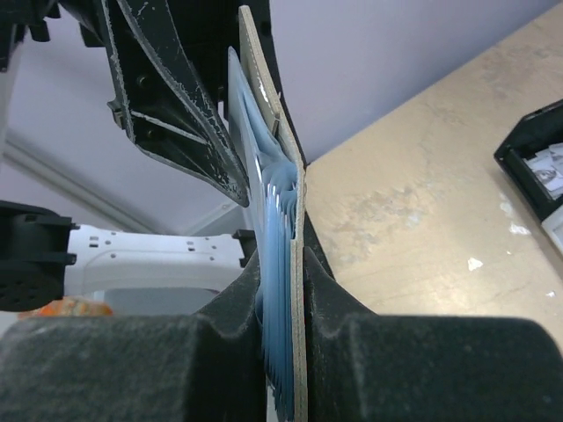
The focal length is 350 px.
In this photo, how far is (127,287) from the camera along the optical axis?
15.39 inches

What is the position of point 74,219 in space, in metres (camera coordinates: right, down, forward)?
(-0.410, 0.007, 0.659)

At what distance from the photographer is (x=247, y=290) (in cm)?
9.4

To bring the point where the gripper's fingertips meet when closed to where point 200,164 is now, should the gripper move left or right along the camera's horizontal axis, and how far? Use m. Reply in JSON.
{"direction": "left", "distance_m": 0.046}

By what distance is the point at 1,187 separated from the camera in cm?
58.0

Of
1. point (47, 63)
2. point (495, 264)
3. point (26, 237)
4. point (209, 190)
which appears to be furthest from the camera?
point (209, 190)

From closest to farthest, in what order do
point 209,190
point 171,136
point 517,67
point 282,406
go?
1. point 282,406
2. point 171,136
3. point 517,67
4. point 209,190

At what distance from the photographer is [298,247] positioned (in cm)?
9.5

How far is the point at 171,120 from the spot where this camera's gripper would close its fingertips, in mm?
94

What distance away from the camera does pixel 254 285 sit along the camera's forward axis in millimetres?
99

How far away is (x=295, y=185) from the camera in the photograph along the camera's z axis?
4.12 inches

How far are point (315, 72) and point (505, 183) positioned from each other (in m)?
0.354

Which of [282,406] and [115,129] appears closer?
[282,406]

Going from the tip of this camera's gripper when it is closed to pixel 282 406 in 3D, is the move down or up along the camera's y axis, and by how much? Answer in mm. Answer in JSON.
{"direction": "down", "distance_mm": 28}

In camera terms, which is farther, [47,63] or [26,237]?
[47,63]

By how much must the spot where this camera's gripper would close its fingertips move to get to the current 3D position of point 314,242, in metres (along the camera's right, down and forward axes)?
(0.048, 0.030, 0.453)

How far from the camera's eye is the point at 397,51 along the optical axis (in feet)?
2.013

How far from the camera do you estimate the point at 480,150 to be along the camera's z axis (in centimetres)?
52.2

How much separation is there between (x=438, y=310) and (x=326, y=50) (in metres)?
0.448

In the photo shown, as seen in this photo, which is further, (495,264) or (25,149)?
(25,149)

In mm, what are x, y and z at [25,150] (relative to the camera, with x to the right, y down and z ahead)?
(-434, -108, 566)

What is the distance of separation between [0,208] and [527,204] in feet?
1.987

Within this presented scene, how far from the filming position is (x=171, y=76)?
15.3 centimetres

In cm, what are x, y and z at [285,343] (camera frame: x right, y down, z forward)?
(0.0, 3.1, 8.4)

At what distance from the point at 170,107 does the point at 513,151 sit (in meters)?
0.446

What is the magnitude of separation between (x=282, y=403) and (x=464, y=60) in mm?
741

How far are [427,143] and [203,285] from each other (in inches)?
16.76
